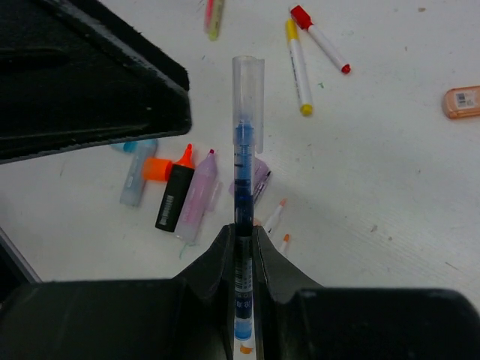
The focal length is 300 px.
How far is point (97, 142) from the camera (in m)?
0.086
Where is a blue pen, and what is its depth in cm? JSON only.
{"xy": [244, 124], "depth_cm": 14.0}
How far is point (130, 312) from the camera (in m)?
0.032
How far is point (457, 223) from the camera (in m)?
0.241
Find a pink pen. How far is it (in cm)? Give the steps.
Location: (199, 195)
Endpoints: (184, 240), (213, 154)
Span in pixels = √((213 - 184)² + (240 - 154)²) = 91 px
True span ≈ 9.7 cm
Depth = focal length · true span / span in pixels = 300 · 9.7 / 91 = 32.0 cm
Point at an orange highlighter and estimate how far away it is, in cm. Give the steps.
Location: (460, 104)
Endpoints: (460, 87), (463, 117)
Span in pixels = √((463 - 460)² + (117 - 87)²) = 30 px
True span ≈ 2.7 cm
Depth = focal length · true span / span in pixels = 300 · 2.7 / 30 = 27.0 cm
